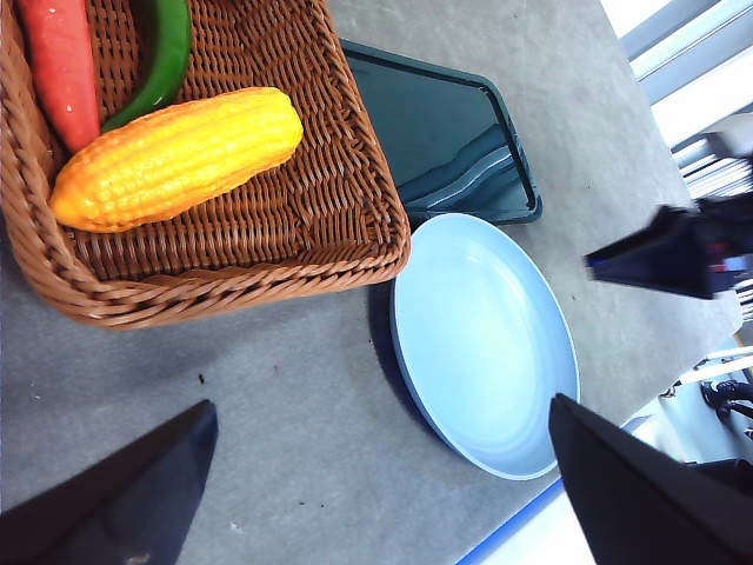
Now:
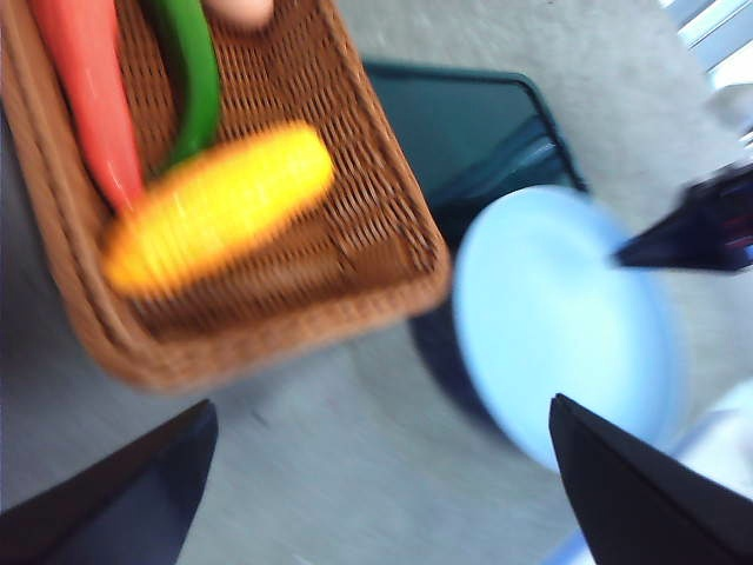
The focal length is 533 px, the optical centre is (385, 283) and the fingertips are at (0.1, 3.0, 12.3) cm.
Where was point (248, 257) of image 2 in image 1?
[205, 213]
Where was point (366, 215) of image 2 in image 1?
[331, 188]
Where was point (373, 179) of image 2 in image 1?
[341, 151]
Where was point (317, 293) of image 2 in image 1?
[273, 259]
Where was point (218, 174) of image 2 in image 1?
[182, 119]
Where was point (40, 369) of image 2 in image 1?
out of view
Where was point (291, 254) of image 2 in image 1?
[250, 219]
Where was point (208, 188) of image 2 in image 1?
[171, 131]
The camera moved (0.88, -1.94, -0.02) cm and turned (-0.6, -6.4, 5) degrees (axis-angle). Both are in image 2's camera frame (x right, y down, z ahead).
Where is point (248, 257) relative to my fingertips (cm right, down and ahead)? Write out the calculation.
Same point in image 1: (205, 213)
Lens distortion: small
Without the rotation = (205, 213) rotated by (0.6, 6.4, -5) degrees = (264, 223)
Parallax in y = 223 - 257 = -34 px
Pixels from centre = 223 - 283 = -60 px
Depth = (focal length * move down - pixels from centre * move ahead) / parallax = (533 * (-1.94) - (-60) * (-0.02)) / (-34) = (-1034.02 - 1.2) / (-34) = -1035.22 / (-34) = 30.4 cm
Right of the camera = (x - centre x) * depth / focal length = (248 - 385) * 30.4 / 533 = -7.8 cm
Down from the camera = (y - centre y) * depth / focal length = (257 - 283) * 30.4 / 533 = -1.5 cm
Offset = (right, down, depth) - fingertips = (-7.8, -1.5, 30.4) - (0.1, 3.0, 12.3) = (-7.9, -4.5, 18.1) cm
Between the fingers? no
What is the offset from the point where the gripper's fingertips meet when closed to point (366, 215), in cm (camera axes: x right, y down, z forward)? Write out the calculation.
Same point in image 1: (331, 188)
Lens distortion: small
Without the rotation = (331, 188) rotated by (0.6, 6.4, -5) degrees = (382, 185)
Parallax in y = 185 - 215 = -30 px
Pixels from centre = 185 - 283 = -98 px
Depth = (focal length * move down - pixels from centre * move ahead) / parallax = (533 * (-1.94) - (-98) * (-0.02)) / (-30) = (-1034.02 - 1.96) / (-30) = -1035.98 / (-30) = 34.5 cm
Right of the camera = (x - centre x) * depth / focal length = (366 - 385) * 34.5 / 533 = -1.2 cm
Down from the camera = (y - centre y) * depth / focal length = (215 - 283) * 34.5 / 533 = -4.4 cm
Offset = (right, down, depth) - fingertips = (-1.2, -4.4, 34.5) - (0.1, 3.0, 12.3) = (-1.3, -7.4, 22.2) cm
Between the fingers? no
